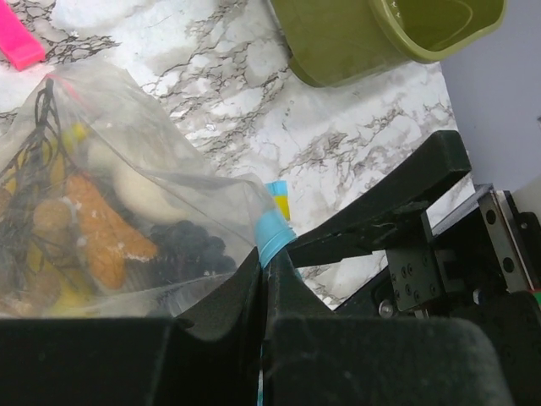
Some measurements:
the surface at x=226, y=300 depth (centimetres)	9
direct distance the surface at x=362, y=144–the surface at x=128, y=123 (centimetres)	33
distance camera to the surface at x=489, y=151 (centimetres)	70
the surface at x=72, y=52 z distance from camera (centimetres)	33
